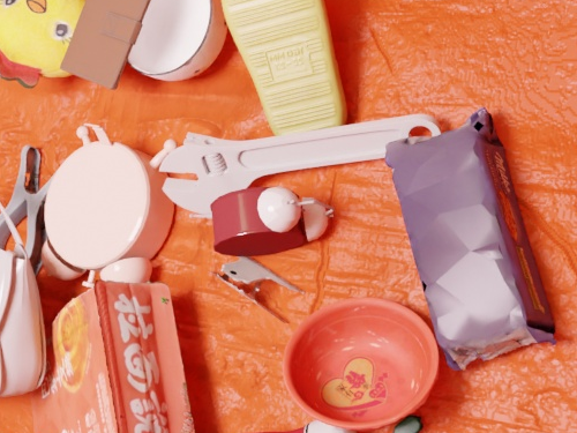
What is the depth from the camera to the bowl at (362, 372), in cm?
88.6
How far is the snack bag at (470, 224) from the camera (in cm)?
87.4
